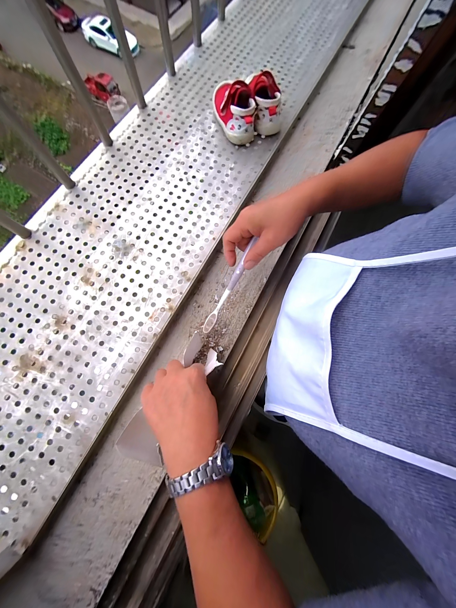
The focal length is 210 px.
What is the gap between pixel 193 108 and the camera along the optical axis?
0.446 meters

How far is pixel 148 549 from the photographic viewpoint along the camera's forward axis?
0.892ft

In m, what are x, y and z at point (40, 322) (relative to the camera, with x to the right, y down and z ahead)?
(-0.293, 0.028, 0.328)

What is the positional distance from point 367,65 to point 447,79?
43.8 centimetres

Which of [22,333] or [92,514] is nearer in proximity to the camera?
[92,514]

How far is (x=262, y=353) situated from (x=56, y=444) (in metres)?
0.316

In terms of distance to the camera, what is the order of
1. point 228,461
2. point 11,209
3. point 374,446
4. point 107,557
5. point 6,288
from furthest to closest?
point 11,209
point 6,288
point 107,557
point 228,461
point 374,446

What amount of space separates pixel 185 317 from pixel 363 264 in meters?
0.266

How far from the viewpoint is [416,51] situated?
0.272m

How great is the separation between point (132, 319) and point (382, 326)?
32.3cm

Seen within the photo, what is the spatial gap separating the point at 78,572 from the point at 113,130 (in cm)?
70.7

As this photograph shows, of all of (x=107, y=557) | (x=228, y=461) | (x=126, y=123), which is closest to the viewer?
(x=228, y=461)

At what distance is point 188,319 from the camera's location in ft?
1.184

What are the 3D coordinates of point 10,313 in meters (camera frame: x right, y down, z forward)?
(-0.341, 0.015, 0.329)

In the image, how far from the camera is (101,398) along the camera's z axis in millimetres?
305

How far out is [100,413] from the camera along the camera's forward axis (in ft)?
0.987

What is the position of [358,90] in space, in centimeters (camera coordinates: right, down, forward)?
(33.4, -54.7, 53.7)

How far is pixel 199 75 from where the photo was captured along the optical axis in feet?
1.565

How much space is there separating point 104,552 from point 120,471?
0.293ft

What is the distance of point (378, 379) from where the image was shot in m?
0.174

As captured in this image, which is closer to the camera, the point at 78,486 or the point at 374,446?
the point at 374,446

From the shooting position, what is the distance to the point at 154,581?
10.28 inches

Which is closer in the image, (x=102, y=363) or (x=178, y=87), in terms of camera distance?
(x=102, y=363)
